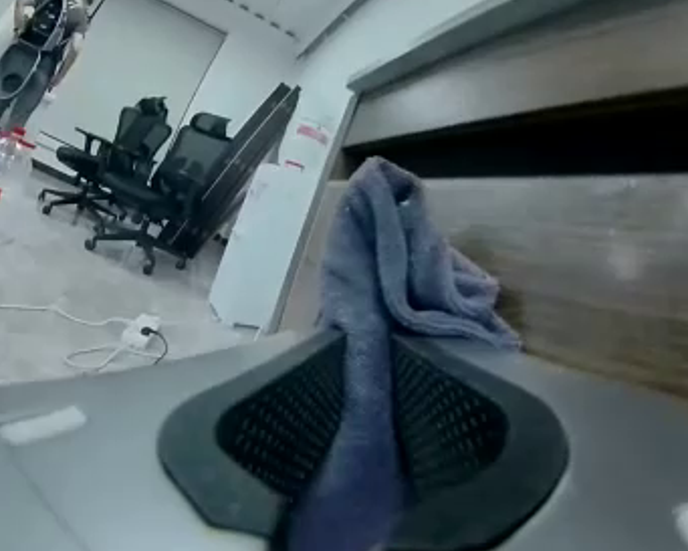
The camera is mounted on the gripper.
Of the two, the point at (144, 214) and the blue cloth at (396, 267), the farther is the point at (144, 214).
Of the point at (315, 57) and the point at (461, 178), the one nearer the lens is the point at (461, 178).
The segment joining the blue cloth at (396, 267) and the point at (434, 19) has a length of one hundred forty-nine centimetres.
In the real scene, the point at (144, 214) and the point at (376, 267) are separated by two hundred centimetres, point to point.
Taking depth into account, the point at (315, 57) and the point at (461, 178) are three hundred twenty-seven centimetres apart.
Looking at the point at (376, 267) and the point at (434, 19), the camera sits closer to the point at (376, 267).
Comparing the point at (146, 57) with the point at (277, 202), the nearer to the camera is the point at (277, 202).
